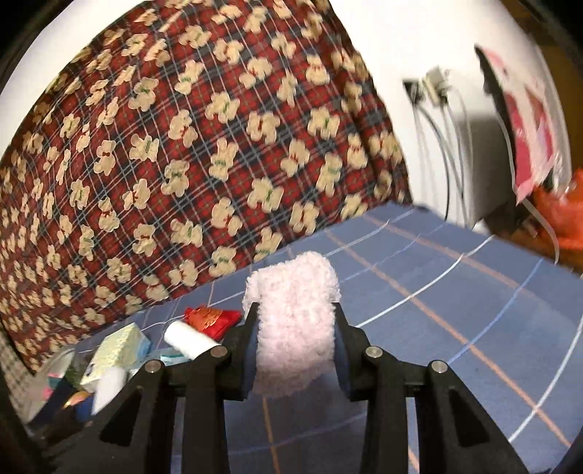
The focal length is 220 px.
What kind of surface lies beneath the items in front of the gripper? The items are on a blue surface with a checked pattern of pale and brownish lines.
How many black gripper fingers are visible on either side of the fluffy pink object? Two fingers.
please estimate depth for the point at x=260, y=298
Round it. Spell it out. Twelve centimetres
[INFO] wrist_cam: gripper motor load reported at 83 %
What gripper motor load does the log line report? The log line reports a gripper motor load of 83 %.
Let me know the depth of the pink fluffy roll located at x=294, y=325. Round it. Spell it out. Ten centimetres
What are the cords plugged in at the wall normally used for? They are normally used to supply electrical power to devices.
